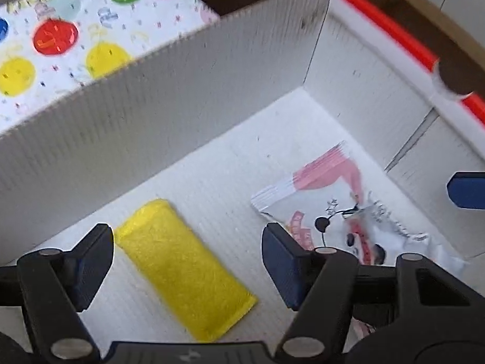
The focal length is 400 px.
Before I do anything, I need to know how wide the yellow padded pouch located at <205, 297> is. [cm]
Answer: About 4cm
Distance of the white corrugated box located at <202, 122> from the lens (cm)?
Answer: About 27cm
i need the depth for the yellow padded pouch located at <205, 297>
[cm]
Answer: About 22cm
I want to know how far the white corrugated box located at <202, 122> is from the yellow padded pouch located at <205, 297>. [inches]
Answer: About 4in
